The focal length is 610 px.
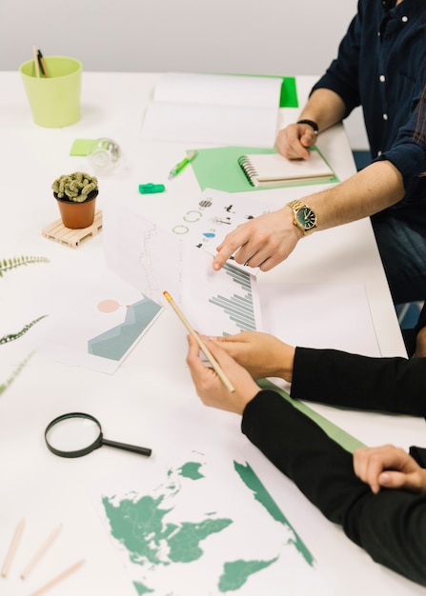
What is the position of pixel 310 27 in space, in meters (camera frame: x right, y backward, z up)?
(0.43, -2.69, 1.19)

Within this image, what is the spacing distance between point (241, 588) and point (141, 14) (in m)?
2.51

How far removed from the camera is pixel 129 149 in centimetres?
156

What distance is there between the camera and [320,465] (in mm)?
805

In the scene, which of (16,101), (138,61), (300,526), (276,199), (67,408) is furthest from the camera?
(138,61)

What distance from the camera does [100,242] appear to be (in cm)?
126

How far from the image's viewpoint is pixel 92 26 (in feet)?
8.77

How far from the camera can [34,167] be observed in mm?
1471

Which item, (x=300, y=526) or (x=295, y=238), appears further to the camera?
(x=295, y=238)

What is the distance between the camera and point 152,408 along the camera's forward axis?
3.03ft

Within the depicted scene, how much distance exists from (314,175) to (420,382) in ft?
2.31

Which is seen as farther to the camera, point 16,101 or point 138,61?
point 138,61

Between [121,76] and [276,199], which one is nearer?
[276,199]

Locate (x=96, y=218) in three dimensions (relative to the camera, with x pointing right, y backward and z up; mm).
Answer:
(-246, -1296, 168)

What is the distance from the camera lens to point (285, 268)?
1.23 m

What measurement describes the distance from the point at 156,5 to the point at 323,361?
2.18 meters

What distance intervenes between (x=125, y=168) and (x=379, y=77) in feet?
2.25

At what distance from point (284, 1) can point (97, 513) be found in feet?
8.00

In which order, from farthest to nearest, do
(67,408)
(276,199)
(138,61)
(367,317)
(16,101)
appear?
(138,61)
(16,101)
(276,199)
(367,317)
(67,408)

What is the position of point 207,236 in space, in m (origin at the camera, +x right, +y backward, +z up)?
(-0.01, -1.27, 0.13)

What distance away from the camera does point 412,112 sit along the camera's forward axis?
1.37m

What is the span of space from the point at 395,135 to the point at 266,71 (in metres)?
1.47

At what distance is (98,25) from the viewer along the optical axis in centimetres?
267
